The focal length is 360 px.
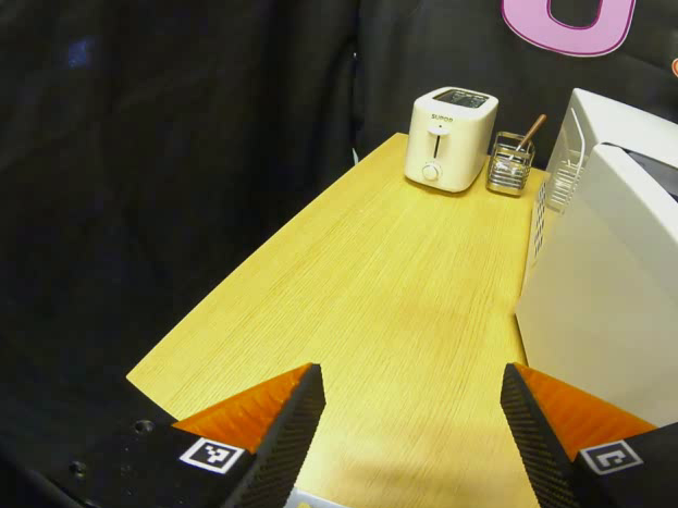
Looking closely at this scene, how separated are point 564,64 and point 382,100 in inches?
16.35

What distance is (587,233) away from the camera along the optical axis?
0.207 m

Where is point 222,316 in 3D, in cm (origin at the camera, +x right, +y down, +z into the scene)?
(-12.3, 7.4, 34.5)

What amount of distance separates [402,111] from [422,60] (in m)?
0.147

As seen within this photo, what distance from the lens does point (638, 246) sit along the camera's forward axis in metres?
0.145

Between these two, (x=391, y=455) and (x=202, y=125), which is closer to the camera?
(x=391, y=455)

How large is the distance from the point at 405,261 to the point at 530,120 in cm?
50.0

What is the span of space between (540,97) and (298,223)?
1.866 ft

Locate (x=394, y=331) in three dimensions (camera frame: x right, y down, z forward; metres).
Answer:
(0.053, 0.088, 0.338)

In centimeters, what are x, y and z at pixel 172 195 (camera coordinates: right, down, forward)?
(-26.8, -9.6, 50.1)

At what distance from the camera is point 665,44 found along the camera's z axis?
29.8cm

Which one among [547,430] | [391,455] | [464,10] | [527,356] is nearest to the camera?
[547,430]

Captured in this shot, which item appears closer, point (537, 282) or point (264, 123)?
point (537, 282)

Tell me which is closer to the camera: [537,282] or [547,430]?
[547,430]

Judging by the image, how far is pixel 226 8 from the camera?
39.4 centimetres

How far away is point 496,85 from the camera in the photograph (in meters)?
0.598

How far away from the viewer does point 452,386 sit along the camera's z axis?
287 millimetres

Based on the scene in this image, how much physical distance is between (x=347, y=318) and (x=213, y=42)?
485 mm

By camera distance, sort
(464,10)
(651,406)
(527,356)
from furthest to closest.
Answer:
(464,10) > (527,356) > (651,406)

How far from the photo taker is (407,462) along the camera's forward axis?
23.3 cm

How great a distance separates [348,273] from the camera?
39.8 centimetres

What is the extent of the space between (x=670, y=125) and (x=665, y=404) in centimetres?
41.6

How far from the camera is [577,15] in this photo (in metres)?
0.390
